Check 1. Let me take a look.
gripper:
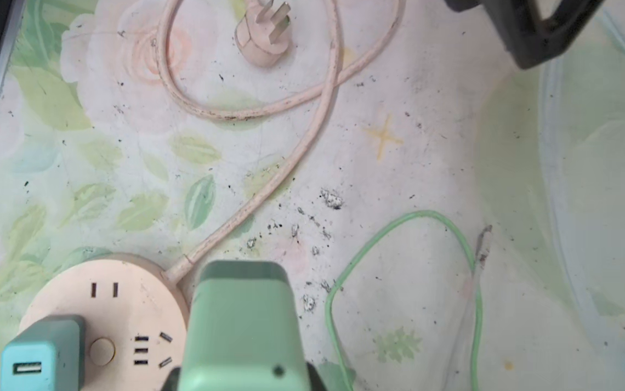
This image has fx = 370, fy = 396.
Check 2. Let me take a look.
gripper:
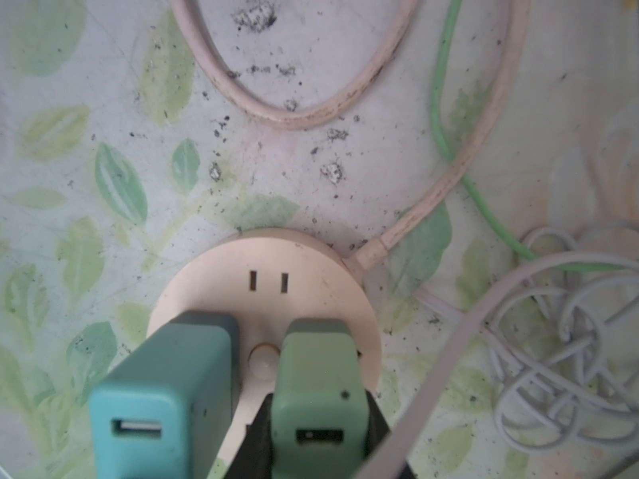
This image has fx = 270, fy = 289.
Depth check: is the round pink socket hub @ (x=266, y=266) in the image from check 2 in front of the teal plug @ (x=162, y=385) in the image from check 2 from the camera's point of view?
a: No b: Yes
a
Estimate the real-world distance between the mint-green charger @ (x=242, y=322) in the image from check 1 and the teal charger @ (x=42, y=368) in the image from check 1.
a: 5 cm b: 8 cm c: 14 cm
c
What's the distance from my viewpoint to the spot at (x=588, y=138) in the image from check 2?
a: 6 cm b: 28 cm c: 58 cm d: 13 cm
d
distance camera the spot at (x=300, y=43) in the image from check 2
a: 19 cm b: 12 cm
b
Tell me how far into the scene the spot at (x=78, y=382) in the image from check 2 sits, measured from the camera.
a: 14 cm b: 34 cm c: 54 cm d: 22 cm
a
